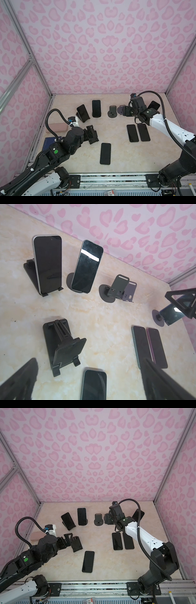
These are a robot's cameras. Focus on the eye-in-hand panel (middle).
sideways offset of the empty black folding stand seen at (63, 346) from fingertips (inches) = left: 1.9
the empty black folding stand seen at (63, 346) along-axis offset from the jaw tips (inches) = 3.7
